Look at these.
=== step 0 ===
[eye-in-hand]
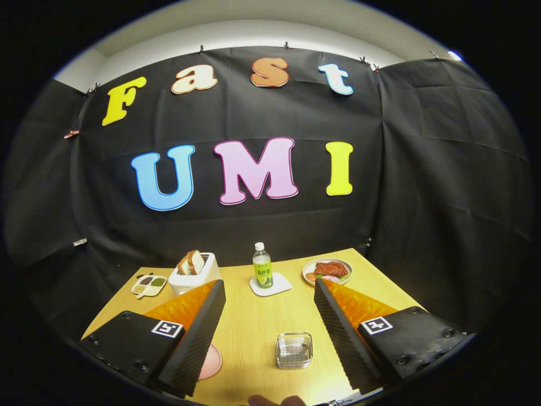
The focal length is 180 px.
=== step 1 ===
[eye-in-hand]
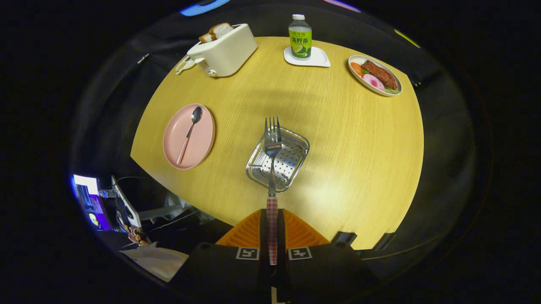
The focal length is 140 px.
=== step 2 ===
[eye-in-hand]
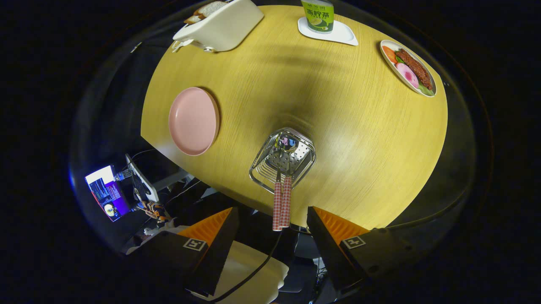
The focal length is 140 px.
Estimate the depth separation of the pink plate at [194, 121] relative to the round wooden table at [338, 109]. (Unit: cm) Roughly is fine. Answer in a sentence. The difference in camera distance, the pink plate at [194, 121] minus the round wooden table at [338, 109], is 10 cm.
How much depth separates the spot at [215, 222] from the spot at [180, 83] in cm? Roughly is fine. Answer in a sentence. The camera's distance to the spot at [180, 83] is greater than its distance to the spot at [215, 222] by 21 cm.
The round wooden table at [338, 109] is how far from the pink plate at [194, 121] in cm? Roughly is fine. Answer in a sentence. The actual distance between the pink plate at [194, 121] and the round wooden table at [338, 109] is close to 37 cm.
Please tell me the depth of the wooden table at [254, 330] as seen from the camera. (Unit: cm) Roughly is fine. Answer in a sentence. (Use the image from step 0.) The wooden table at [254, 330] appears at a camera distance of 41 cm.
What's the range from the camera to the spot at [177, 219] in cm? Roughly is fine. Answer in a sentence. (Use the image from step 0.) The distance between the lens and the spot at [177, 219] is 82 cm.
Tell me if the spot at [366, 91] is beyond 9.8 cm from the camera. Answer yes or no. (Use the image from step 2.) yes
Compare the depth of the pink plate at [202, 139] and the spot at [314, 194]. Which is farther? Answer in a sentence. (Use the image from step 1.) Of the pink plate at [202, 139] and the spot at [314, 194], the more remote from the camera is the pink plate at [202, 139].
